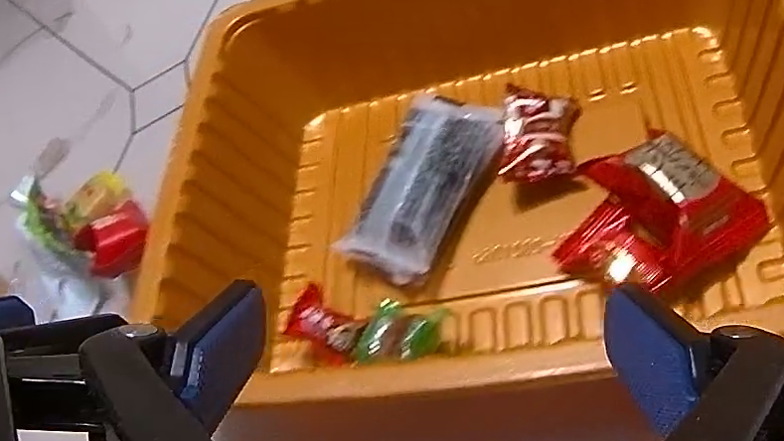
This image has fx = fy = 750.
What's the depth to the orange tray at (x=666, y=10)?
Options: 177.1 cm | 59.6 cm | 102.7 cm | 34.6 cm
34.6 cm
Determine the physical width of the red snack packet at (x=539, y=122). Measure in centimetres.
2.8 cm
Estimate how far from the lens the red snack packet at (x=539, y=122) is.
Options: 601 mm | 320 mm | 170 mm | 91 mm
320 mm
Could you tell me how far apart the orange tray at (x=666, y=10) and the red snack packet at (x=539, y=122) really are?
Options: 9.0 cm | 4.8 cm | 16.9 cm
9.0 cm
